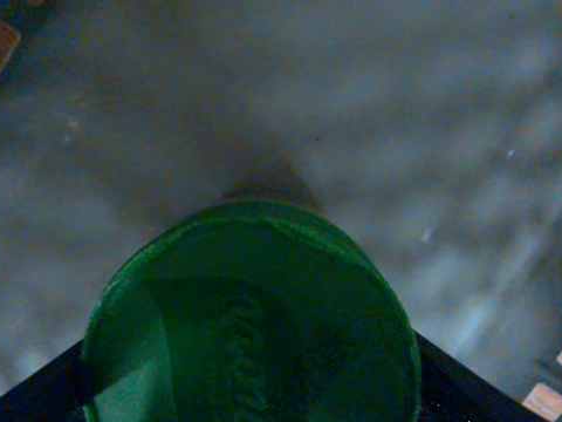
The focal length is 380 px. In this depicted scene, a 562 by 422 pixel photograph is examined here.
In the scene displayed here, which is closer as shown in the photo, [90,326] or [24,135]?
[90,326]

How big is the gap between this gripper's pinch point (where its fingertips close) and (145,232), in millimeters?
77

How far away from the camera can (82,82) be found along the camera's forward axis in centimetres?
13.9

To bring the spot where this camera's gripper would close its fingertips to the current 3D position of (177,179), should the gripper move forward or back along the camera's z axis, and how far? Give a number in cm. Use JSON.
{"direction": "forward", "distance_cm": 5.5}

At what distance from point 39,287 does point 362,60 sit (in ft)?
0.522

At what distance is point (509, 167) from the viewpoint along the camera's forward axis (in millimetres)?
165

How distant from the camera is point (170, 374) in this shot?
71 millimetres

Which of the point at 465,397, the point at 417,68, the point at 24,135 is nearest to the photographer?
the point at 465,397

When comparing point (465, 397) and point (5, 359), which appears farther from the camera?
point (5, 359)

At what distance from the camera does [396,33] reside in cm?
15.3

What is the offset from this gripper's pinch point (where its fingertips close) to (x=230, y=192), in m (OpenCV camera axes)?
(-0.013, -0.041, 0.058)

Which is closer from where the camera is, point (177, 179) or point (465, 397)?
point (465, 397)

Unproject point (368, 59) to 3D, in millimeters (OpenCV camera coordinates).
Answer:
(34, -60, 153)

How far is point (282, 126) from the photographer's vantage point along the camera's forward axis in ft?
0.501

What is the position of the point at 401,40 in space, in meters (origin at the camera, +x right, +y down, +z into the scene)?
(0.047, -0.068, 0.154)

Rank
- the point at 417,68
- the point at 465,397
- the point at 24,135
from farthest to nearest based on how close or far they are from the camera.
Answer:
the point at 417,68 → the point at 24,135 → the point at 465,397

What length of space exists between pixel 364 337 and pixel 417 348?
1.2 centimetres

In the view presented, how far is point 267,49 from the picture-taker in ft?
0.486

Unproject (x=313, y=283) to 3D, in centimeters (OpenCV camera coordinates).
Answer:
(0.6, 1.4, 7.2)

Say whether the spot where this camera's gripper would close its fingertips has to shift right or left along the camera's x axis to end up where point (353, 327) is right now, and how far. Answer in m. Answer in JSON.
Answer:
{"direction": "right", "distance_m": 0.022}

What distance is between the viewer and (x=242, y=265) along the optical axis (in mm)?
72

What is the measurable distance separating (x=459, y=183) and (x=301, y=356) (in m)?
0.122

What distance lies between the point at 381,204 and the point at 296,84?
0.196ft

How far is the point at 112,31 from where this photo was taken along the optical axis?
0.452ft

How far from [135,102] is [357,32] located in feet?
0.300

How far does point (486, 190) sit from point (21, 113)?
18.6 cm

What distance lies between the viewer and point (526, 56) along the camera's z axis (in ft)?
0.526
